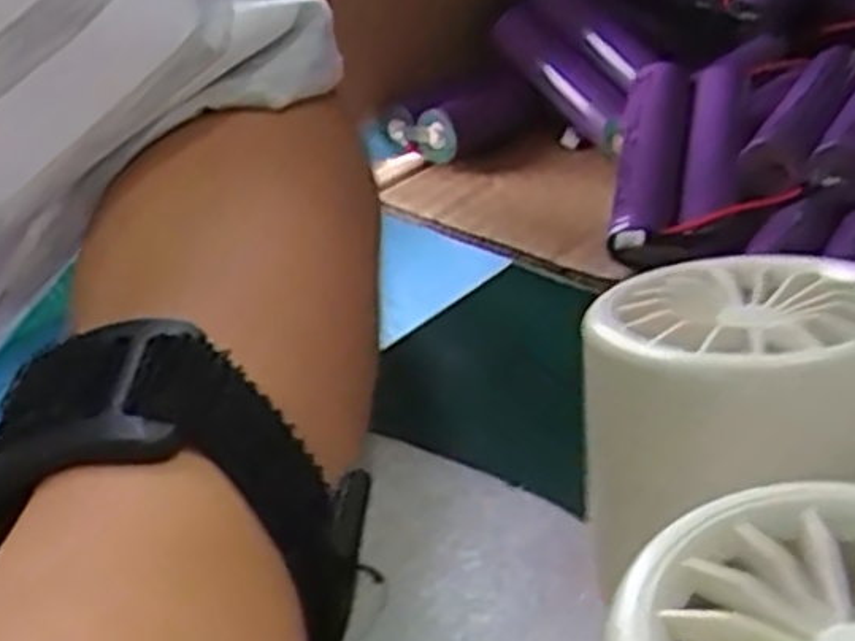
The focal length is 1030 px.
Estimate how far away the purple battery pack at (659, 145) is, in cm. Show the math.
Edges: (669, 62), (637, 248)
Real size ≈ 5.4 cm
Size in pixels = √((669 - 637)² + (248 - 62)²) = 189 px
Depth = focal length × real size / size in pixels = 1030 × 5.4 / 189 = 29.4 cm
